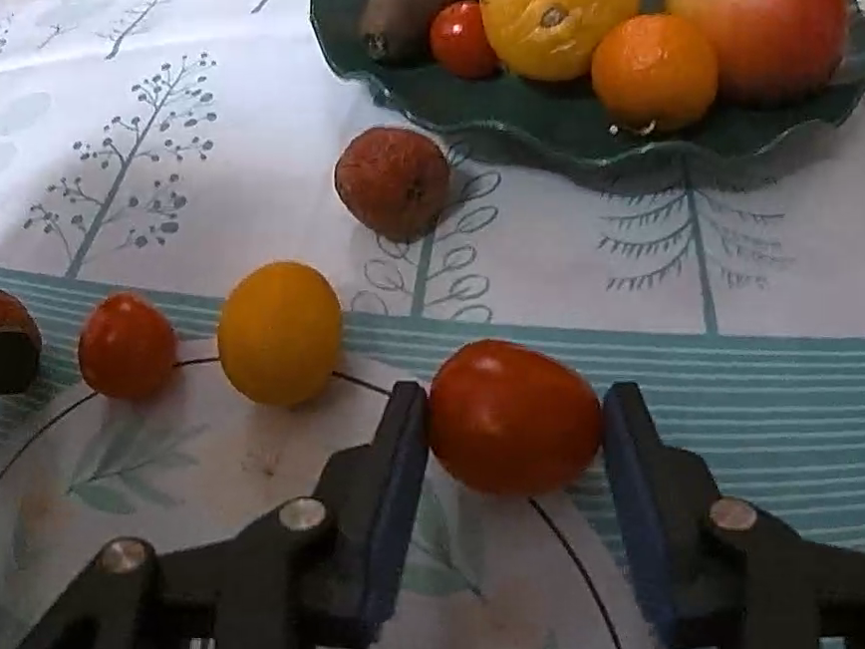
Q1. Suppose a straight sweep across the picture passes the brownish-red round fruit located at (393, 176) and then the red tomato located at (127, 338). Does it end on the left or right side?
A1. Left

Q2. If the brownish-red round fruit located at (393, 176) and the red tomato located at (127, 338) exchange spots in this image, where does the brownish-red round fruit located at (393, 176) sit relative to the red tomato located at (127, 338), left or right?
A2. Left

